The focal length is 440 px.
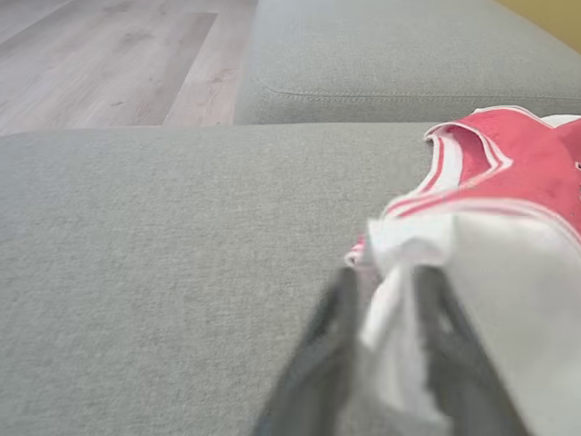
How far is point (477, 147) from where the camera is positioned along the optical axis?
29.8 centimetres

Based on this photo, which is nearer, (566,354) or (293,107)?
(566,354)

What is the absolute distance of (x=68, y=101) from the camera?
1391 mm

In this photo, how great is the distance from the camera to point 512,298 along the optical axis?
122 millimetres

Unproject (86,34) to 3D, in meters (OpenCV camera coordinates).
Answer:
(-0.786, -0.718, 1.931)

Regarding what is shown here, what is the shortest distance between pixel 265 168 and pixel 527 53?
49.9 centimetres

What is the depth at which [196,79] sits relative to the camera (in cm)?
151.2

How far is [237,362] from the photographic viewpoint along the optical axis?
18.7 centimetres

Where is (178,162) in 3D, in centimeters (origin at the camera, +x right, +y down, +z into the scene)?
(-7.7, -3.9, 33.7)

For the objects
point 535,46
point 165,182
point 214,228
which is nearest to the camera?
point 214,228

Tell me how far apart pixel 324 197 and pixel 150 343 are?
131 mm

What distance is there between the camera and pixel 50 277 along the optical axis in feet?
0.796

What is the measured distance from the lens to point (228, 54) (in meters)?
1.713

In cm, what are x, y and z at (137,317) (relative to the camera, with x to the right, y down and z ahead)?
(-6.7, 4.5, 21.3)

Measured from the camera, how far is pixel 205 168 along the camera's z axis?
32.6 cm

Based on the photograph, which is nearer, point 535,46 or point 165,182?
point 165,182

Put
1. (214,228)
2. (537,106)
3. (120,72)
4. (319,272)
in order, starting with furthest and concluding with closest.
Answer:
(120,72), (537,106), (214,228), (319,272)

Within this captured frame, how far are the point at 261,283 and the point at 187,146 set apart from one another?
179mm

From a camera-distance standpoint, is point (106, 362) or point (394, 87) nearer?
point (106, 362)

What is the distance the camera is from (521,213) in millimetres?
137

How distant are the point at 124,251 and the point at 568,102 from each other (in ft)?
1.875

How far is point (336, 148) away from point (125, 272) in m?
0.176

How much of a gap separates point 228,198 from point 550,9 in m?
0.869
